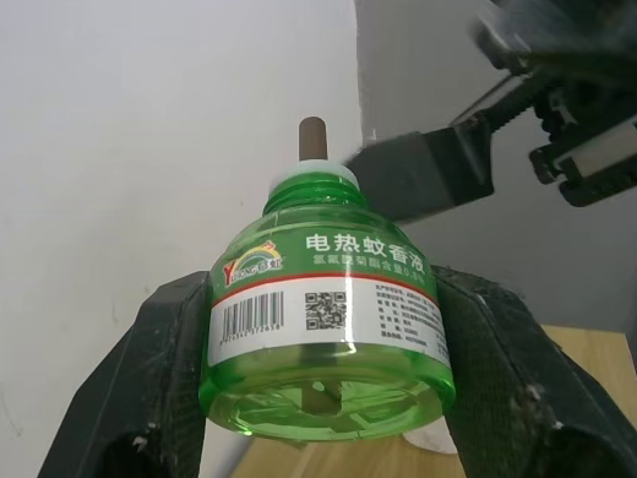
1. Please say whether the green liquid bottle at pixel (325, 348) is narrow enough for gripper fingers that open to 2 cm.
no
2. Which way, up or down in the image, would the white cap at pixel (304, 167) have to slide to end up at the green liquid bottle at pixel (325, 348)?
down
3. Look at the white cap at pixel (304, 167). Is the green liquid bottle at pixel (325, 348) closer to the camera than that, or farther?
closer
